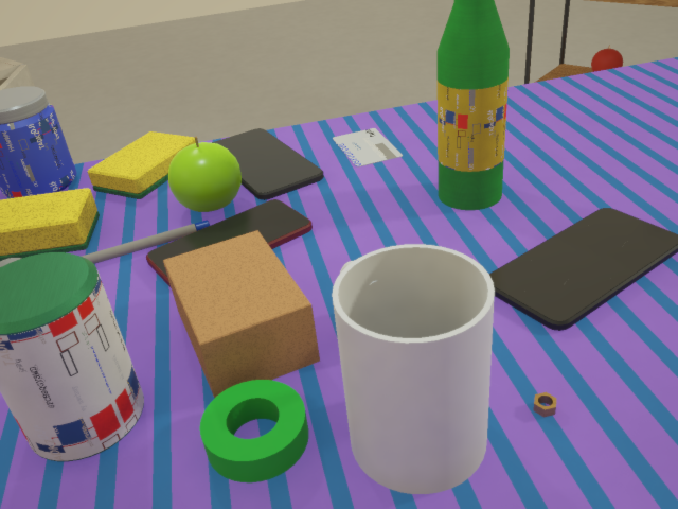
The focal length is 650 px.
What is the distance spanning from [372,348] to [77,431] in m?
0.195

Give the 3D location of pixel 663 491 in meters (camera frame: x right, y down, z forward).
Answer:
(0.172, 0.125, 0.343)

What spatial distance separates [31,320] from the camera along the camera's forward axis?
0.338 meters

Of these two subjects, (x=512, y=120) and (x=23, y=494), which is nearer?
(x=23, y=494)

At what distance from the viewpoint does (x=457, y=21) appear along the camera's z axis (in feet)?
1.704

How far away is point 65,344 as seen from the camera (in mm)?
351

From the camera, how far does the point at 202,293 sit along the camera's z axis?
0.442 m

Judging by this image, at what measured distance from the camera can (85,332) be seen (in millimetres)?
359

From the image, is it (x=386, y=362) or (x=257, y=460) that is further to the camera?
(x=257, y=460)

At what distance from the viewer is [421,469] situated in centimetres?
34.4

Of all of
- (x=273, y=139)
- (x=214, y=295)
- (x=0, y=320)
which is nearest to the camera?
(x=0, y=320)

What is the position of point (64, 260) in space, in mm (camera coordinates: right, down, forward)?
(-162, 3, 383)

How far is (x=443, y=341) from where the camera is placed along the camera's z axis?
0.969 feet

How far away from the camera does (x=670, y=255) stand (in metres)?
0.505

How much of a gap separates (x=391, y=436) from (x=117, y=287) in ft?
1.016

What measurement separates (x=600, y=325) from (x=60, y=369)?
0.350m

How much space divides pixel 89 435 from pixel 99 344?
0.196 ft
